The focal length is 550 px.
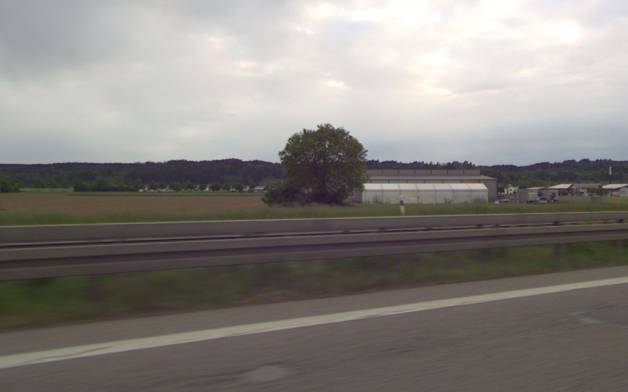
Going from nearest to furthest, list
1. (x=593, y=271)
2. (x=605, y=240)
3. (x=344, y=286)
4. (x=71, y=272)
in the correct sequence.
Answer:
(x=71, y=272)
(x=344, y=286)
(x=593, y=271)
(x=605, y=240)

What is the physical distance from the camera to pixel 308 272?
7.82 meters

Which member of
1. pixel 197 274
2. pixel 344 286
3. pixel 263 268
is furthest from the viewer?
pixel 263 268

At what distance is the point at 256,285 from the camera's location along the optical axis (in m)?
7.17

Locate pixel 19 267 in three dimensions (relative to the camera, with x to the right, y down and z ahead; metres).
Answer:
(-2.99, 0.70, 5.75)

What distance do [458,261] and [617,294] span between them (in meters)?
2.84

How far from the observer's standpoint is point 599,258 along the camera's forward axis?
9977 millimetres

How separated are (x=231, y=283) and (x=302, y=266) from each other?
1391 mm

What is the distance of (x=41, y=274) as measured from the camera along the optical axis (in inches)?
230

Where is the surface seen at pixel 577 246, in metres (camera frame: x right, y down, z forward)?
(5.26, 0.96, 10.62)

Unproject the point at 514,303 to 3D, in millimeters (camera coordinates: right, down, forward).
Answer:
(2495, 1278, 6682)

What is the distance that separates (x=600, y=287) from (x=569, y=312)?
71.8 inches

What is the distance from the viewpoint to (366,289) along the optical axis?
722 cm

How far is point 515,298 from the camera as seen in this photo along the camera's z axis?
6.80m

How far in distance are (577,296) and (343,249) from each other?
10.3 feet

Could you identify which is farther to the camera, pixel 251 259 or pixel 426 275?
pixel 426 275

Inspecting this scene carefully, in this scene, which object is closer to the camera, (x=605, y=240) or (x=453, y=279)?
(x=453, y=279)

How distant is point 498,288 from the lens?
743 cm

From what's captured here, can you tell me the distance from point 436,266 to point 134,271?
4839 millimetres

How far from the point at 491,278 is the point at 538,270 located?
1.06 metres

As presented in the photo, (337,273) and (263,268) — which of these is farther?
(263,268)

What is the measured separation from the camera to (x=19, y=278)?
5756mm

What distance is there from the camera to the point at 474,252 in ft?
32.8
